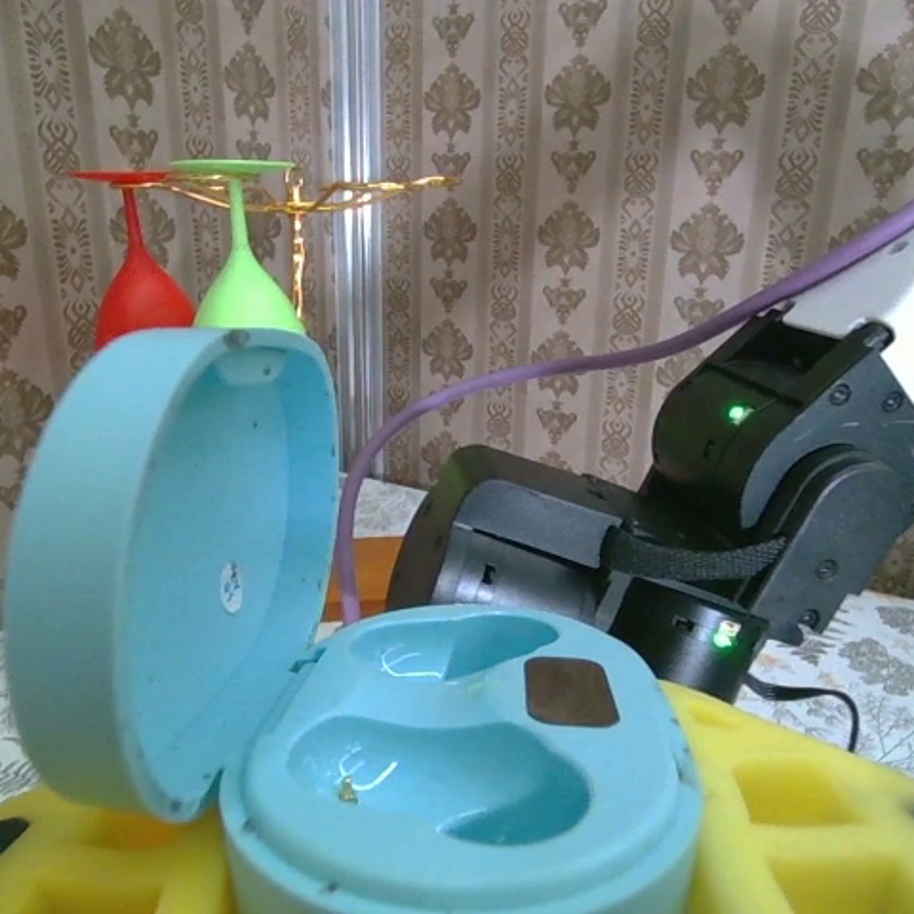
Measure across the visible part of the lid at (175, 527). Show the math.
True span ~ 3.5 cm
Edges: (123, 807), (212, 330)
Span in the image = sqrt((212 - 123)**2 + (807 - 330)**2) = 485 px
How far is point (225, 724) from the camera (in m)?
0.069
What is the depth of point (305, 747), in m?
0.064
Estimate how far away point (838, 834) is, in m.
0.058
